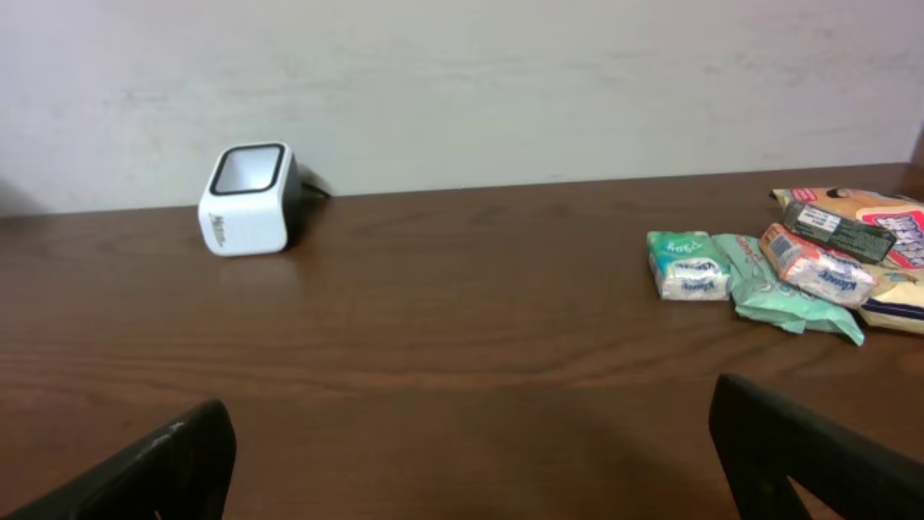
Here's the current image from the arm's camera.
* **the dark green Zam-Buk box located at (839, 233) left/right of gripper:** Right
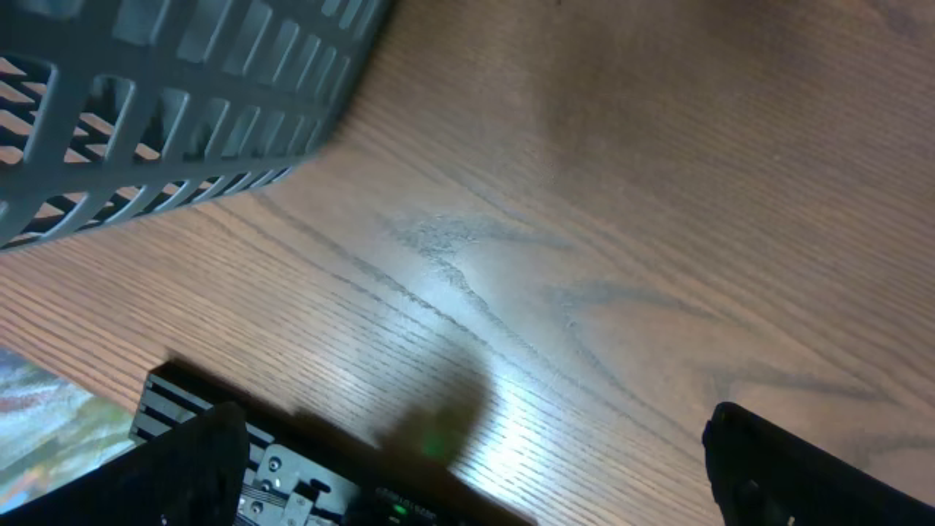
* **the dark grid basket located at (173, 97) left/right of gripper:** Left
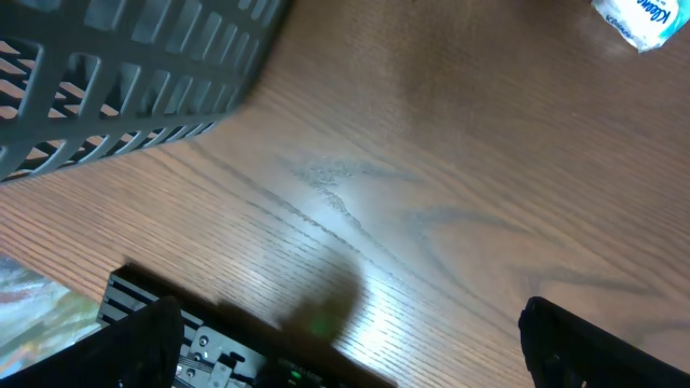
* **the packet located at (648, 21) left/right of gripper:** Right
